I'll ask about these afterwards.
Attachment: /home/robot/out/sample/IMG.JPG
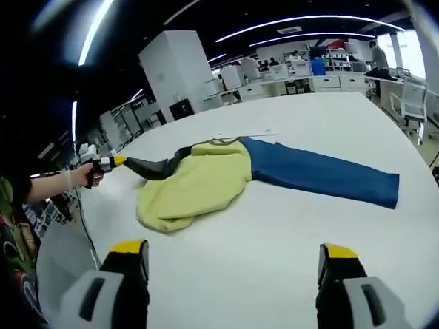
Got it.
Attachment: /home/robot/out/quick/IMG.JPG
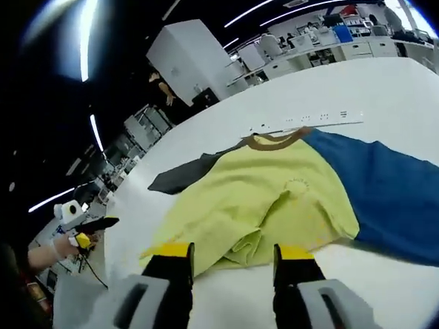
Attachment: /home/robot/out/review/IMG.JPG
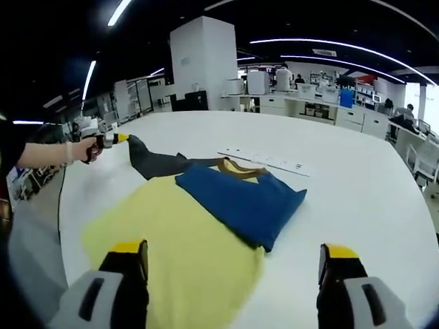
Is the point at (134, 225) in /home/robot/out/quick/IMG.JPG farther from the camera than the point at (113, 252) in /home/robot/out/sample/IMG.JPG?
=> Yes
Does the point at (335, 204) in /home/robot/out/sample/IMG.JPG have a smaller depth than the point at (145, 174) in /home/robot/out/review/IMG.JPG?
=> Yes
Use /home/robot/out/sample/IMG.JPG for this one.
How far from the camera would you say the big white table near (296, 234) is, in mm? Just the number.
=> 182
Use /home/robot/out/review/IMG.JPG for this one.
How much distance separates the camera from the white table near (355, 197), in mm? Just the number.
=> 247
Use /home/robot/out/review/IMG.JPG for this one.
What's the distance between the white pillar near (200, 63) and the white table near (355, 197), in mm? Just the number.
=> 3066
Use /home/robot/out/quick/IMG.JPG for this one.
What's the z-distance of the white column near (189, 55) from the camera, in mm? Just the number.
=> 2283
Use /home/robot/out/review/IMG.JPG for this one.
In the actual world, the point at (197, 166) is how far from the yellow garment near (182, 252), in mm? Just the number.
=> 245
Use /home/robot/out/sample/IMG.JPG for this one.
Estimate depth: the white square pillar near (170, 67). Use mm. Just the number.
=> 2591
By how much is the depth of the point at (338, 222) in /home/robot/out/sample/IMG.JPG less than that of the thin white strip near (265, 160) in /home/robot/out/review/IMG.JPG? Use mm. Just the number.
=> 272
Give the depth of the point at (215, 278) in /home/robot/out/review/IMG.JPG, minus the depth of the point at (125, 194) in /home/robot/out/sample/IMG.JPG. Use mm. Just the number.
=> -350
